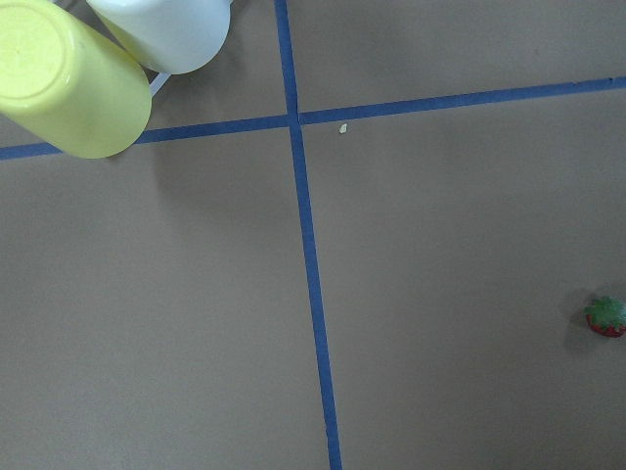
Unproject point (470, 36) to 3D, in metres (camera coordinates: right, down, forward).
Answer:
(0.128, -0.164, 0.370)

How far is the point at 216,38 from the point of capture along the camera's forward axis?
0.278m

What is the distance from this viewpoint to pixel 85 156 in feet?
0.932

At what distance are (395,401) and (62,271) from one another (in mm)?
290

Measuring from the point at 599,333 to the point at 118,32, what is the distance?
0.399 m

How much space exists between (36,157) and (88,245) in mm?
81

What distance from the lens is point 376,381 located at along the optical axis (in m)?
0.374

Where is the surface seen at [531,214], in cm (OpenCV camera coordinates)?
(17.9, -1.9, 37.4)

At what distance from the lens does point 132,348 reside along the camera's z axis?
36.8 centimetres

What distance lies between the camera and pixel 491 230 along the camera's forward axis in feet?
1.226

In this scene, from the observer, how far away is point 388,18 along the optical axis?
14.50 inches

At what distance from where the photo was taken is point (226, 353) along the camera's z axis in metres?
0.370

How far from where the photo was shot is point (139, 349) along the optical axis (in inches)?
14.49

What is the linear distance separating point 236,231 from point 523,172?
9.45 inches

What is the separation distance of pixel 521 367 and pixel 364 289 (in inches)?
5.76

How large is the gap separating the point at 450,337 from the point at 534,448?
118 millimetres

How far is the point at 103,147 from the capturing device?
0.899 feet

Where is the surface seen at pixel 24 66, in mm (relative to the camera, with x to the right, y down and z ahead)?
(-131, -78, 206)
